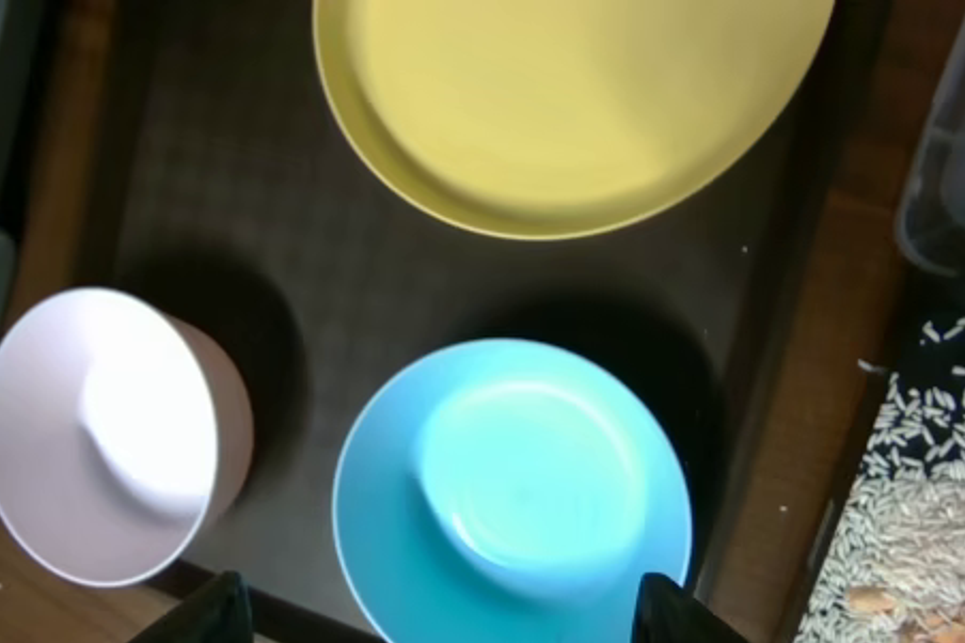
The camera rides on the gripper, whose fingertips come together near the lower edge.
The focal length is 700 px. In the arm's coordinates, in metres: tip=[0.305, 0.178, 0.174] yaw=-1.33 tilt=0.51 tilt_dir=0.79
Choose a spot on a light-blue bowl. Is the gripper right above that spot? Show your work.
Light-blue bowl: at (513, 505)
Where the gripper would land: (565, 474)
Error right in the picture ≈ -0.020 m
Error up in the picture ≈ -0.013 m
Picture right, in the arm's axes = (cos(yaw), sin(yaw)) = (cos(-1.33), sin(-1.33)) = (0.238, -0.971)
Picture up, in the arm's axes = (-sin(yaw), cos(yaw)) = (0.971, 0.238)
Move = error right × picture right + error up × picture up = -0.020 × (0.238, -0.971) + (-0.013) × (0.971, 0.238) = (-0.017, 0.016) m
Target = tip + move = (0.305, 0.178) + (-0.017, 0.016) = (0.288, 0.194) m
Distance to move = √((-0.017)² + 0.016²) = 0.023 m
Lined up (within 0.02 m)? 0.023 ≥ 0.02, so no
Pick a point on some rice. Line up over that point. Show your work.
Rice: at (940, 541)
Where the gripper would land: (565, 474)
Error right in the picture ≈ 0.124 m
Error up in the picture ≈ -0.017 m
Picture right, in the arm's axes = (cos(yaw), sin(yaw)) = (cos(-1.33), sin(-1.33)) = (0.238, -0.971)
Picture up, in the arm's axes = (-sin(yaw), cos(yaw)) = (0.971, 0.238)
Move = error right × picture right + error up × picture up = 0.124 × (0.238, -0.971) + (-0.017) × (0.971, 0.238) = (0.013, -0.124) m
Target = tip + move = (0.305, 0.178) + (0.013, -0.124) = (0.318, 0.054) m
Distance to move = √(0.013² + (-0.124)²) = 0.125 m
Lined up already (within 0.02 m)? 0.125 ≥ 0.02, so no
